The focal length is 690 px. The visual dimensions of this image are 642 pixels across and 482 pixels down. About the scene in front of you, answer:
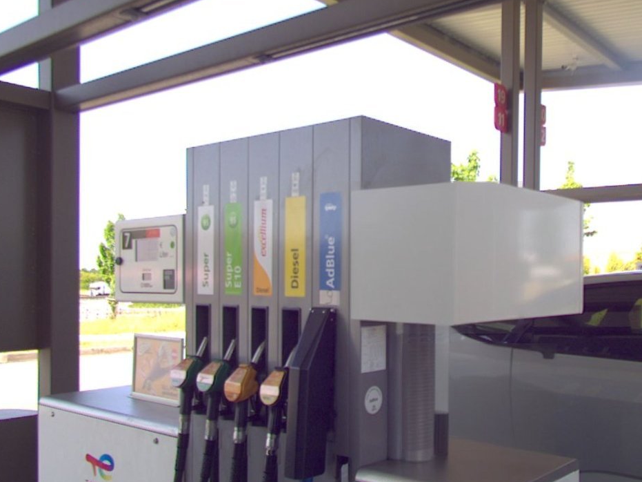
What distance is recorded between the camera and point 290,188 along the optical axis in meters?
2.41

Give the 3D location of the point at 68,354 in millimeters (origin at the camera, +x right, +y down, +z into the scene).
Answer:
(-1636, 729, 4648)

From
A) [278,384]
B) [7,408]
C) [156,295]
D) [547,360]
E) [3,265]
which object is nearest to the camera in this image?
[156,295]

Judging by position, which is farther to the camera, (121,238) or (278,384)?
(278,384)

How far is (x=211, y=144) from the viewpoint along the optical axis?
2.67 m

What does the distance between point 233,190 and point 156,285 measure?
0.58 meters

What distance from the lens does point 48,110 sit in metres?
4.73

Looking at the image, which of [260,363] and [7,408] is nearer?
[7,408]

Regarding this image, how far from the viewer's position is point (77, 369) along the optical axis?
4.65 meters

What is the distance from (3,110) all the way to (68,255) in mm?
971

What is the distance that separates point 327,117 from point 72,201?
3074 millimetres

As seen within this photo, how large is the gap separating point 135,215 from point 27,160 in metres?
2.04

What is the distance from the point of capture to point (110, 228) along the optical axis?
3.02 metres

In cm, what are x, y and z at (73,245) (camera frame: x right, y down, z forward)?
(-162, 4, 475)

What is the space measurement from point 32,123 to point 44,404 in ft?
17.6

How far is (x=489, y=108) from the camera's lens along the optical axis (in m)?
1.92

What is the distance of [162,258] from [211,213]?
0.35 meters

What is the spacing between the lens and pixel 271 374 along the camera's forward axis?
38.0 ft

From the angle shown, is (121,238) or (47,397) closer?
(121,238)

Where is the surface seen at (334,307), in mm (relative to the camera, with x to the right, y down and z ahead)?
(43, 198, 2109)

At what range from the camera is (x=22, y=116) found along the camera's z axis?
4734 millimetres

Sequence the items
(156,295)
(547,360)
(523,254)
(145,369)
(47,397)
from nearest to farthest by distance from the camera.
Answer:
(523,254)
(156,295)
(547,360)
(47,397)
(145,369)

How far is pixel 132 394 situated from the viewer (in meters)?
9.81
